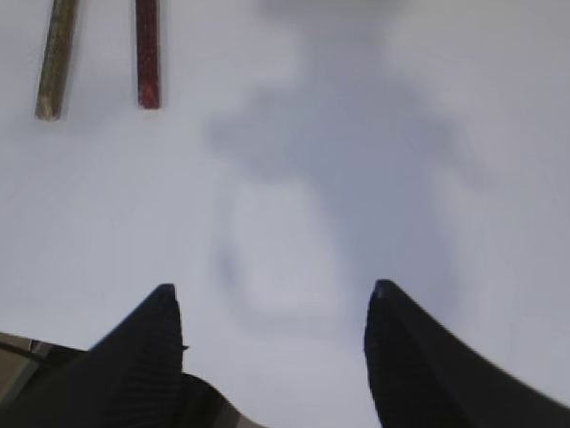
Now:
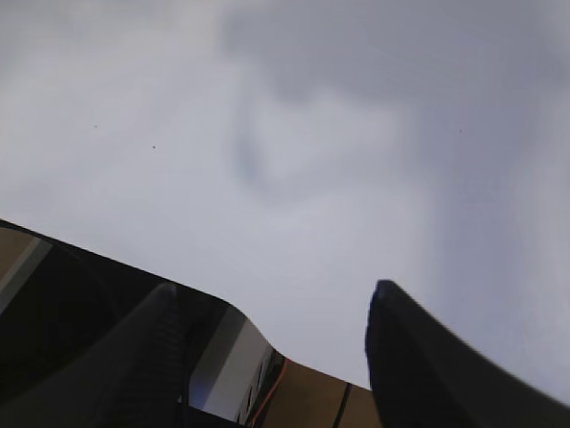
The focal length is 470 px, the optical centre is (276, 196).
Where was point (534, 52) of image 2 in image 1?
[411, 126]
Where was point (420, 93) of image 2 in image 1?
[332, 168]
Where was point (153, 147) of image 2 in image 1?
[118, 243]
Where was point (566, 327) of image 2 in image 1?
[500, 351]
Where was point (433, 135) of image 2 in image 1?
[349, 199]
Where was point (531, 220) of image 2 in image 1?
[443, 259]
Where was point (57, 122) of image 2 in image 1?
[33, 234]
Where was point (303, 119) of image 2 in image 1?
[242, 201]
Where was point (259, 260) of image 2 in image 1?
[221, 332]
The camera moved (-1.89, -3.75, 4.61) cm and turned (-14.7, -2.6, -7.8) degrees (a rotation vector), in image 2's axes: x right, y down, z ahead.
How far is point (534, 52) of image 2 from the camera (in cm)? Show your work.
Same point in image 1: (411, 126)
Lens distortion: small
Without the rotation = (411, 126) rotated by (14.7, 2.6, 7.8) degrees = (463, 16)
Disparity in x = 463 − 534 = -71 px
Pixels from centre = 463 − 276 = 187 px
Depth = (focal length × move right − pixels from centre × move ahead) ÷ disparity = (470 × (-1.89) − 187 × 4.61) ÷ (-71) = (-888.3 − 862.07) ÷ (-71) = -1750.37 ÷ (-71) = 24.7 cm
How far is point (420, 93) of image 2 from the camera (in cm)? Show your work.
Same point in image 1: (332, 168)
Lens distortion: small
Without the rotation = (332, 168) rotated by (14.7, 2.6, 7.8) degrees = (369, 52)
Disparity in x = 369 − 420 = -51 px
Pixels from centre = 369 − 276 = 93 px
Depth = (focal length × move right − pixels from centre × move ahead) ÷ disparity = (470 × (-1.89) − 93 × 4.61) ÷ (-51) = (-888.3 − 428.73) ÷ (-51) = -1317.03 ÷ (-51) = 25.8 cm
